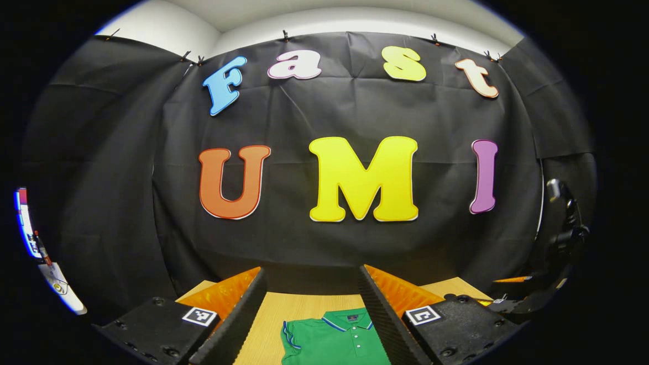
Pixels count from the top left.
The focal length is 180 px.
| distance the surface at (372, 235) to the surface at (246, 268) | 45.5 centimetres. |
| straight-line distance the surface at (439, 163) to the surface at (208, 190) | 81.8 centimetres. |
| distance between the surface at (429, 165) and the surface at (294, 138) | 45.4 centimetres. |
| depth to the surface at (429, 165) | 51.5 centimetres. |
